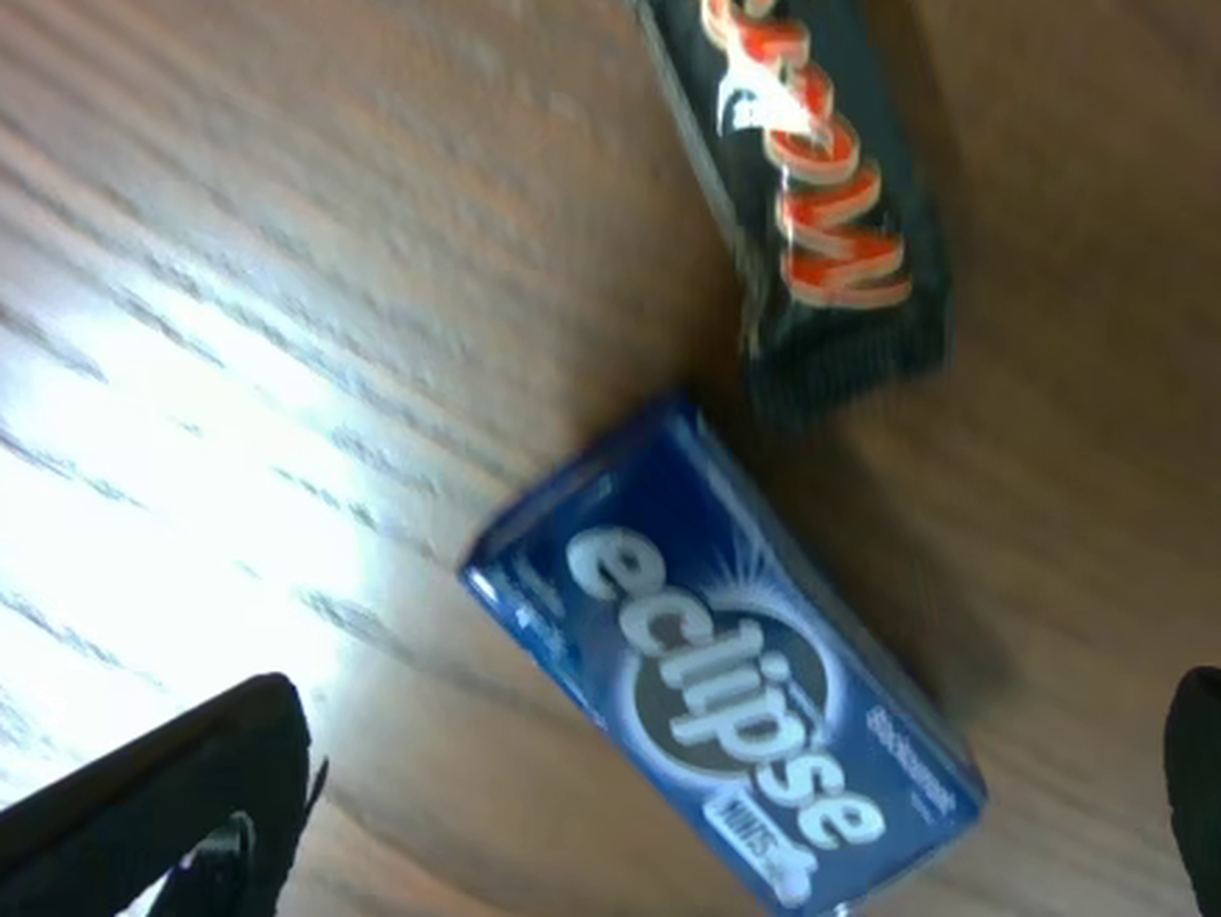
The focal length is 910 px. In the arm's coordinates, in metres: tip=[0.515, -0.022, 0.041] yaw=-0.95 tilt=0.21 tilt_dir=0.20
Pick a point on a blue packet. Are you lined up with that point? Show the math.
Blue packet: pixel (642, 572)
Going straight down, the gripper lands at: (706, 618)
Error right in the picture ~ -0.009 m
Error up in the picture ~ 0.006 m
Picture right, in the arm's axes = (cos(yaw), sin(yaw)) = (cos(-0.95), sin(-0.95)) = (0.582, -0.813)
Picture up, in the arm's axes = (-sin(yaw), cos(yaw)) = (0.813, 0.582)
Move = error right * picture right + error up * picture up = -0.009 * (0.582, -0.813) + 0.006 * (0.813, 0.582) = (0.000, 0.011) m
Goal = tip + move = (0.515, -0.022) + (0.000, 0.011) = (0.515, -0.011) m
Length of the move = sqrt(0.000**2 + 0.011**2) = 0.011 m
Lined up (within 0.02 m)? 0.011 < 0.02, so yes
